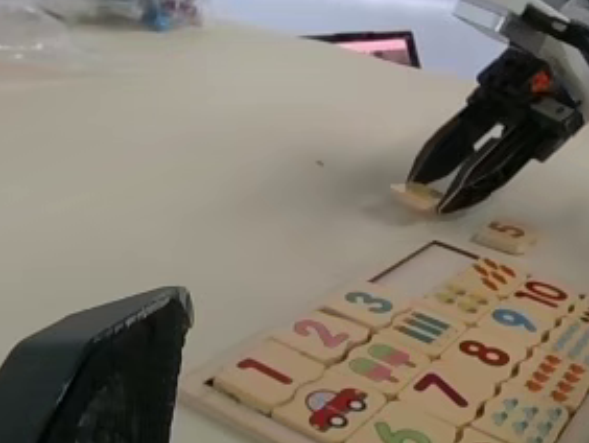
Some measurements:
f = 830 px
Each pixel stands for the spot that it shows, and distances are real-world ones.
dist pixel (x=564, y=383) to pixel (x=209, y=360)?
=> Pixel (x=209, y=360) lies at a distance from pixel (x=564, y=383) of about 0.138m.
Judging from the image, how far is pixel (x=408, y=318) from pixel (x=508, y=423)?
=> In the real scene, pixel (x=408, y=318) and pixel (x=508, y=423) are separated by 0.076m, point to point.
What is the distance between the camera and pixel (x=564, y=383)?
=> The camera depth at pixel (x=564, y=383) is 0.314m.
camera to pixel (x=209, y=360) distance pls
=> The image puts pixel (x=209, y=360) at a depth of 0.307m.
